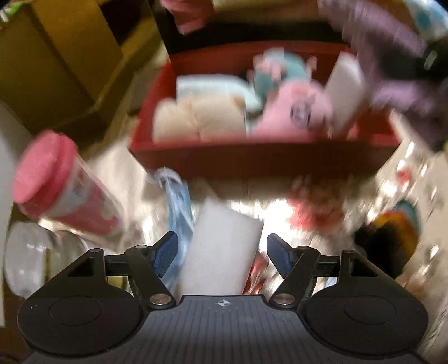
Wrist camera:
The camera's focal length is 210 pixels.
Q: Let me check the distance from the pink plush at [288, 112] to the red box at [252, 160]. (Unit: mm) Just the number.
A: 59
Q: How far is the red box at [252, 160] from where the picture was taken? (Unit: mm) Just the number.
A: 201
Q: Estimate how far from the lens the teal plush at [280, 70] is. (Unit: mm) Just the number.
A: 190
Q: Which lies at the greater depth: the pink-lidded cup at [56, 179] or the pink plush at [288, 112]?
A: pink plush
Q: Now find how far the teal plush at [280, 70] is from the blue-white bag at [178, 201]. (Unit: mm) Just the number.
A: 170
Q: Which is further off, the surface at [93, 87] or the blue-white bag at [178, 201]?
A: surface at [93, 87]
